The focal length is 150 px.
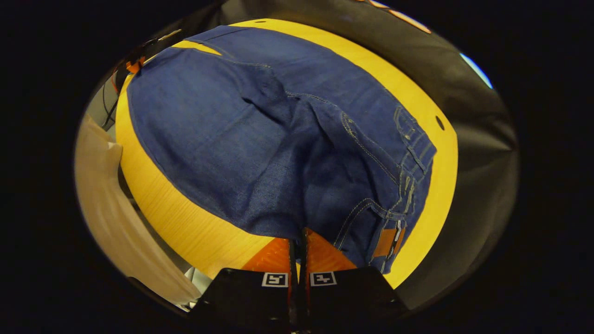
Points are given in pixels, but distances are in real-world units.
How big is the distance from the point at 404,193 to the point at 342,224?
117 millimetres

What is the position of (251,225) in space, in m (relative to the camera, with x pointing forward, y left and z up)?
(0.138, 0.047, -0.063)

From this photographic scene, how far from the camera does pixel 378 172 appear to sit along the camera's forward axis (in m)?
0.18

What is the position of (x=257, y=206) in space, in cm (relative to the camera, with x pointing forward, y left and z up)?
(14.4, 4.0, -4.0)

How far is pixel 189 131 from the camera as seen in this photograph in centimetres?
14.9

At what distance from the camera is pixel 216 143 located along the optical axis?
6.09 inches

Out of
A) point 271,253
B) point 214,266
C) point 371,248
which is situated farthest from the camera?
point 371,248

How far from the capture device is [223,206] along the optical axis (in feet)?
0.47

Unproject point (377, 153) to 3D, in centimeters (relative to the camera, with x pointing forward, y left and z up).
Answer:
(18.5, -11.0, 2.8)

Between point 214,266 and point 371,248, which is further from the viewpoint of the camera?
point 371,248

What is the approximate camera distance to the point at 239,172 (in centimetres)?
15.5

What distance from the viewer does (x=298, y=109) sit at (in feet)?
0.59

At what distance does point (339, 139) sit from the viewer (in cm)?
18.2

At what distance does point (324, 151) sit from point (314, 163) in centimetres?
2.1

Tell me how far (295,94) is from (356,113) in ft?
0.32

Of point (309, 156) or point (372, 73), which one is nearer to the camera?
point (309, 156)

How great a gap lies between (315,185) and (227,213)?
0.341ft

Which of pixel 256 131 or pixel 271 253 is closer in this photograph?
pixel 271 253

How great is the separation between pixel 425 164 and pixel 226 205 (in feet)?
1.06

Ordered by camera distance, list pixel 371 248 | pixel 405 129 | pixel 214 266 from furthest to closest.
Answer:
pixel 405 129
pixel 371 248
pixel 214 266

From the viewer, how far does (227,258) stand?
129 mm

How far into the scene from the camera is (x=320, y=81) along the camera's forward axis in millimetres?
201

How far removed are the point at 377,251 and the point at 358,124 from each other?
0.693 ft
